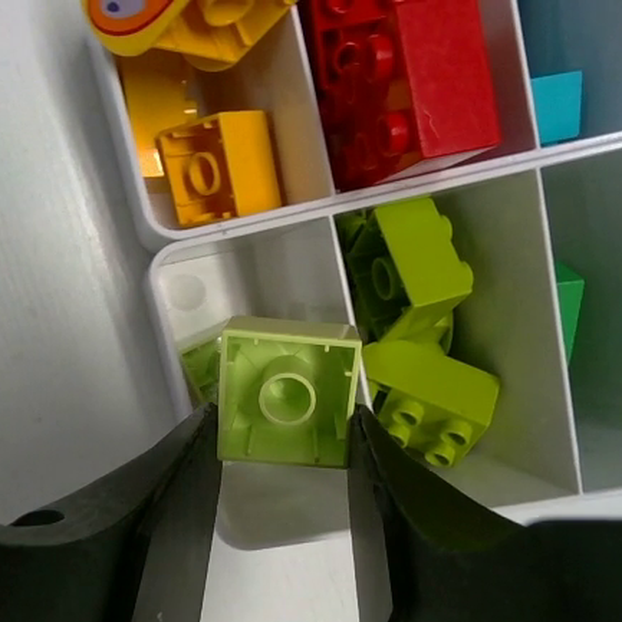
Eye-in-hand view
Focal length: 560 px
> fingertips—the square lime brick at (288, 372) distance?
2.1 cm.
